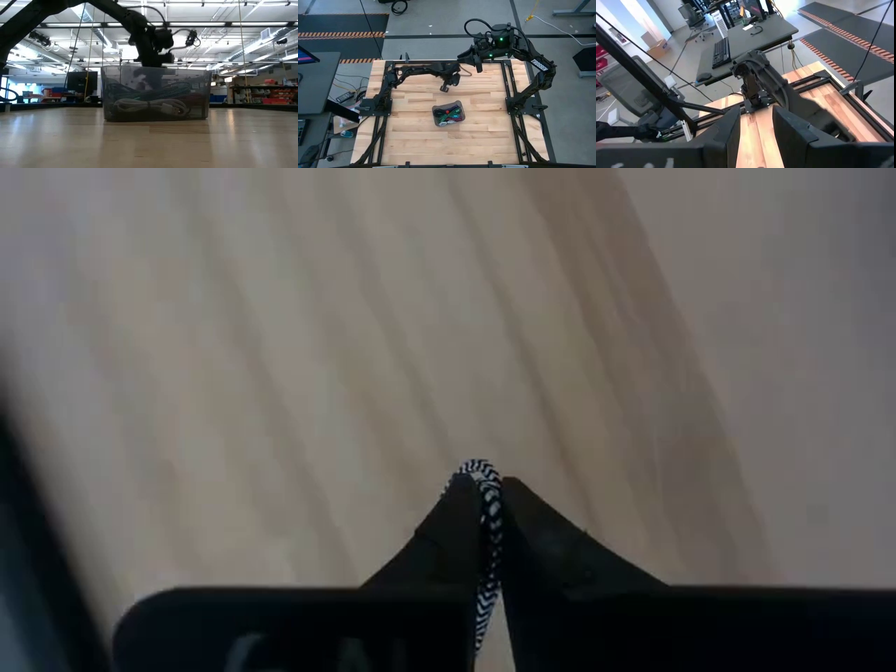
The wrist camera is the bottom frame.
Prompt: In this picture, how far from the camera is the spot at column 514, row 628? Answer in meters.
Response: 0.084 meters

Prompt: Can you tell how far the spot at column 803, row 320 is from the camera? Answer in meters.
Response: 0.133 meters

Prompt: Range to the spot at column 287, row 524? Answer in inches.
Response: 6.9 inches

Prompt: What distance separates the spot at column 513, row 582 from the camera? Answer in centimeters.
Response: 8.4 centimeters

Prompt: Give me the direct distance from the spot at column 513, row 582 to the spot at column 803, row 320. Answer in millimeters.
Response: 121 millimeters

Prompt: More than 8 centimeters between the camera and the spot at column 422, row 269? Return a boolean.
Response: true

